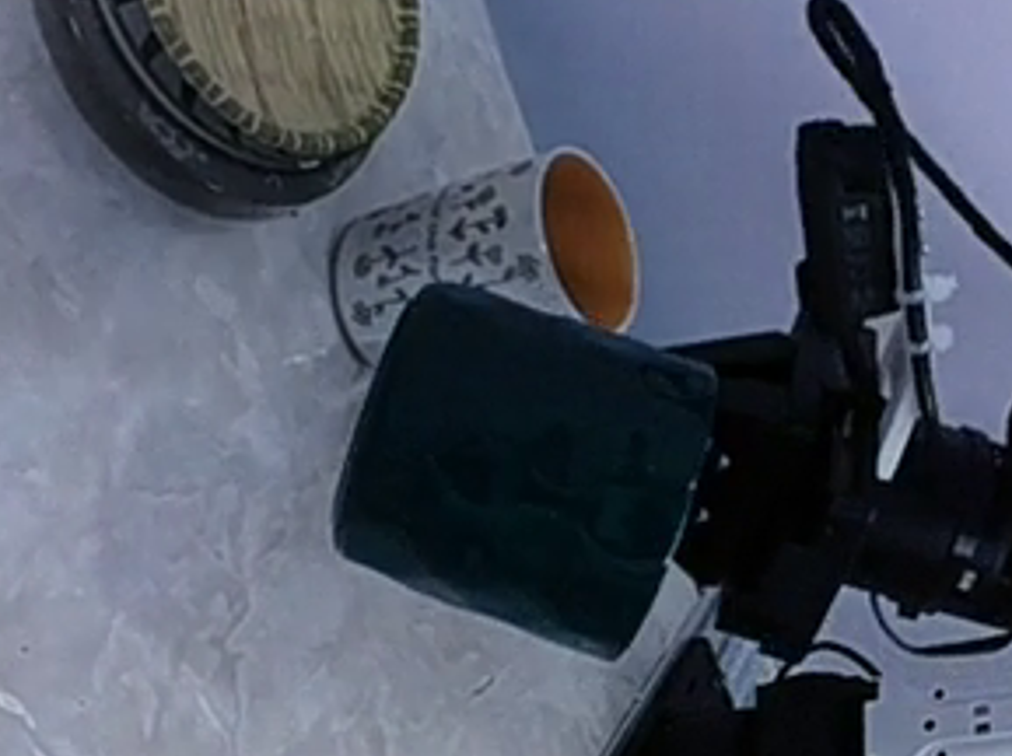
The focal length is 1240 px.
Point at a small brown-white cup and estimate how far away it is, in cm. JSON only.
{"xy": [537, 232], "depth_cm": 51.2}
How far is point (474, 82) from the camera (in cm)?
72.3
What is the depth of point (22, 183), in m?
0.422
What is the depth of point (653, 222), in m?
0.844
